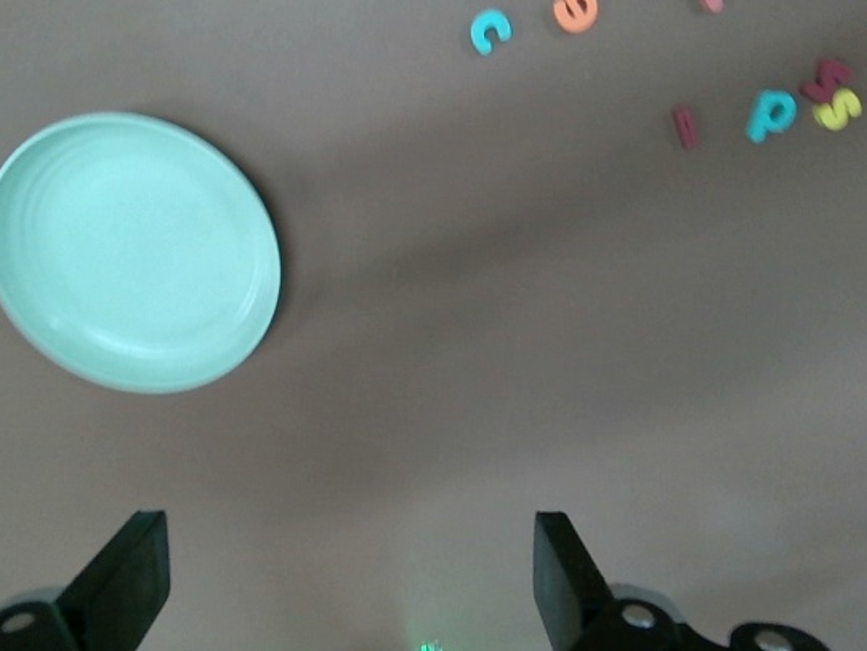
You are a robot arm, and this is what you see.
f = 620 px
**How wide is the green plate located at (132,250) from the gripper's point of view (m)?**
Around 0.196 m.

